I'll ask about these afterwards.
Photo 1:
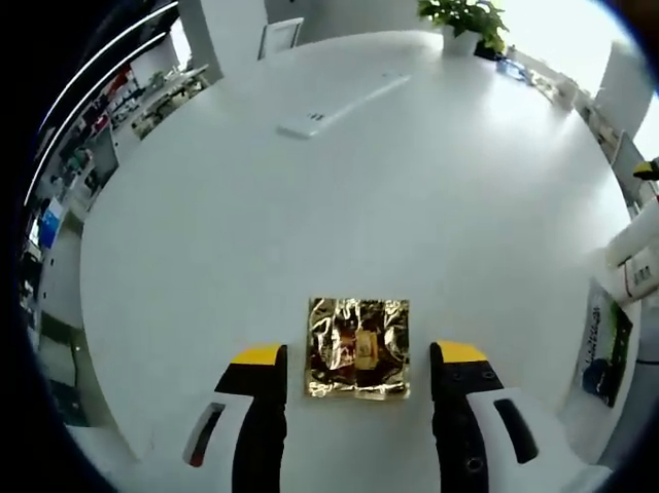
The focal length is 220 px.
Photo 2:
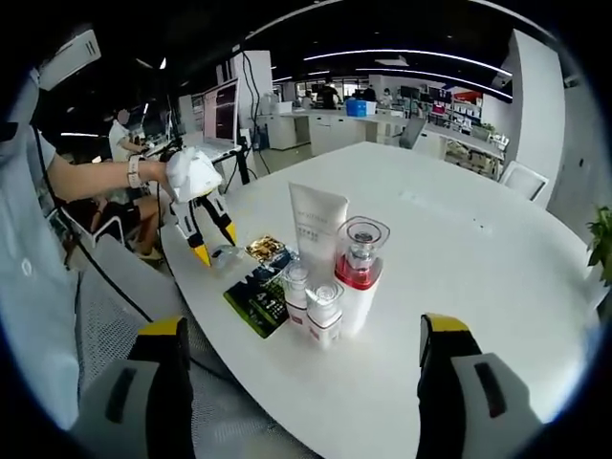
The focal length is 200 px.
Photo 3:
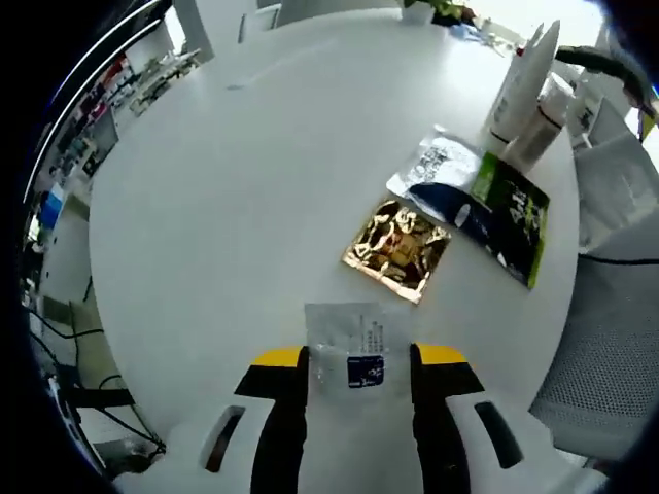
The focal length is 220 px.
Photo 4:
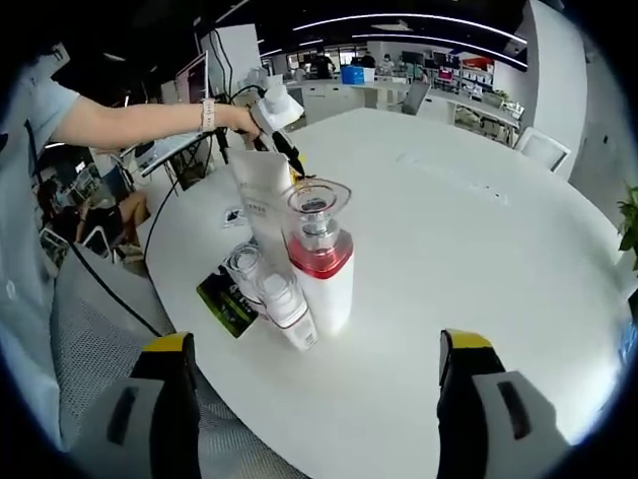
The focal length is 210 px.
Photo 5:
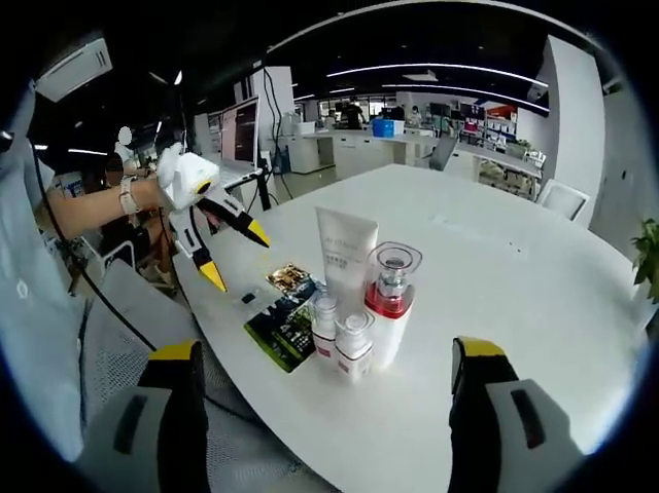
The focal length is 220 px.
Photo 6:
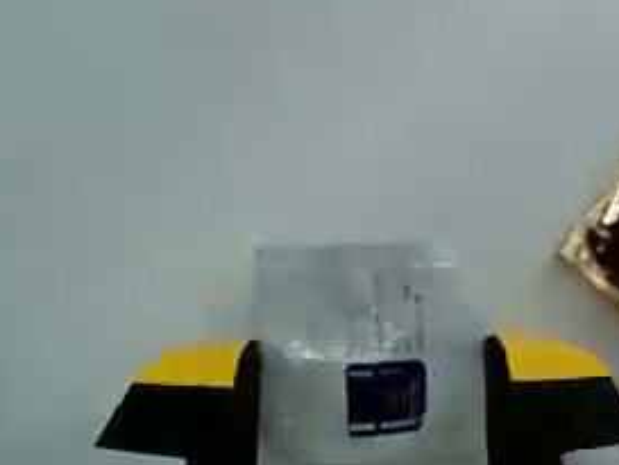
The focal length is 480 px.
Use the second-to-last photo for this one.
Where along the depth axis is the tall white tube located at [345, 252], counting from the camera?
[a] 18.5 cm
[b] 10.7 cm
[a] 18.5 cm
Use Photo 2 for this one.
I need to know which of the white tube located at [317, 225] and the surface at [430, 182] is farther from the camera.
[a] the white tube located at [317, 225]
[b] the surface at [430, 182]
[b] the surface at [430, 182]
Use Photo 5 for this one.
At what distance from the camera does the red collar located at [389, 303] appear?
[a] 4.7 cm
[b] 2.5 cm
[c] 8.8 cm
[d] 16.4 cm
[d] 16.4 cm
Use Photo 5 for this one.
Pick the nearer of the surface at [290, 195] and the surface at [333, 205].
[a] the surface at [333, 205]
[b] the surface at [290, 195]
[a] the surface at [333, 205]
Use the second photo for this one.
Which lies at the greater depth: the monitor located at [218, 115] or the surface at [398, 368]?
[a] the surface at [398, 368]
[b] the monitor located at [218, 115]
[b] the monitor located at [218, 115]
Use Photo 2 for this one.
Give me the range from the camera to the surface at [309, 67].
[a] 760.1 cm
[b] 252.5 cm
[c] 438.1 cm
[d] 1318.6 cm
[c] 438.1 cm
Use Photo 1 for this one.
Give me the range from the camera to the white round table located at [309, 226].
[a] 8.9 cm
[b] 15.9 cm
[b] 15.9 cm
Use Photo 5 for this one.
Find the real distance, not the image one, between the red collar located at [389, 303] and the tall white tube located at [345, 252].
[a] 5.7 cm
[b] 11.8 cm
[a] 5.7 cm
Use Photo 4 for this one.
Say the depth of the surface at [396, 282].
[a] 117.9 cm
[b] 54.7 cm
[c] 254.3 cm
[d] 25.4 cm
[d] 25.4 cm
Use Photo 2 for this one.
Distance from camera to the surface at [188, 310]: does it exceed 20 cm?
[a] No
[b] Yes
[b] Yes
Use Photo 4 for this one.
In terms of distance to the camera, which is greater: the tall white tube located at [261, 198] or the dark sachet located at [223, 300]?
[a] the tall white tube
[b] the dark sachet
[b] the dark sachet
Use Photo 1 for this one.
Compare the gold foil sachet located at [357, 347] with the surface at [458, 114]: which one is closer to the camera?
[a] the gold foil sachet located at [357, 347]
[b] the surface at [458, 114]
[a] the gold foil sachet located at [357, 347]
